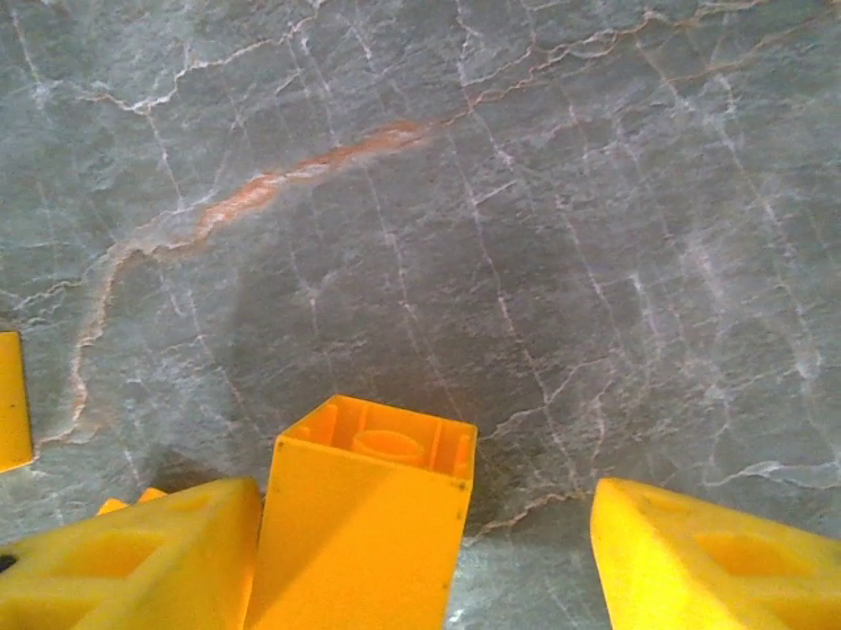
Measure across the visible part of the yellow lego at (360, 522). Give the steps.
Real span ≈ 3.2 cm
Edge pixels: (266, 507), (460, 538)
Span in pixels = √((460 - 266)² + (538 - 507)²) = 196 px
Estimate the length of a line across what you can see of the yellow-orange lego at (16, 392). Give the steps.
Real span ≈ 3.2 cm
Edge pixels: (16, 332), (16, 466)
Span in pixels = 466 - 332 = 134 px
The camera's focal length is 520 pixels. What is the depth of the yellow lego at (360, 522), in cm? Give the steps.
Depth = focal length · real span / span in pixels = 520 · 3.2 / 196 = 8.5 cm
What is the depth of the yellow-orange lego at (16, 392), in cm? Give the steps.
Depth = focal length · real span / span in pixels = 520 · 3.2 / 134 = 12.4 cm
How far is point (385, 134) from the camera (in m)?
0.11
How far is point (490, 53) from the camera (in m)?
0.10
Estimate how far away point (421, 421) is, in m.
0.10
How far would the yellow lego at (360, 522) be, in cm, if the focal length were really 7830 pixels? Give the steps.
Depth = focal length · real span / span in pixels = 7830 · 3.2 / 196 = 127.8 cm
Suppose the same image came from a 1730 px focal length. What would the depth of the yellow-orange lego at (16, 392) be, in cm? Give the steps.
Depth = focal length · real span / span in pixels = 1730 · 3.2 / 134 = 41.3 cm
